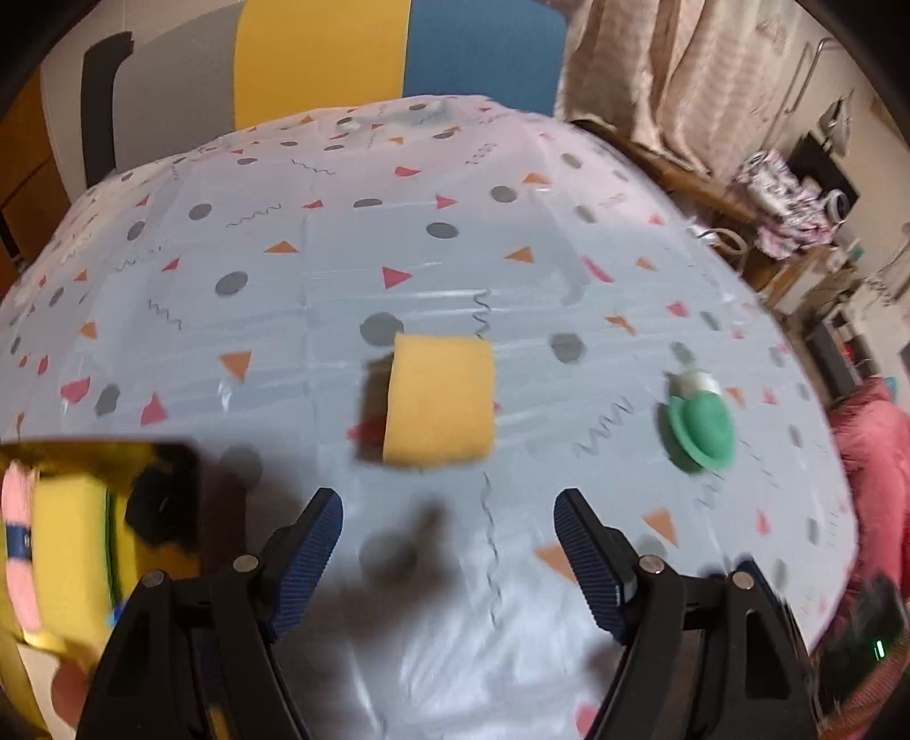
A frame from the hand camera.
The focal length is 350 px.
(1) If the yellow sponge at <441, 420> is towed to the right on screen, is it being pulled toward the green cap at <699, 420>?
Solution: yes
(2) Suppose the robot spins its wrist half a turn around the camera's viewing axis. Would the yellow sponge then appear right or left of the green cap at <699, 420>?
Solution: right
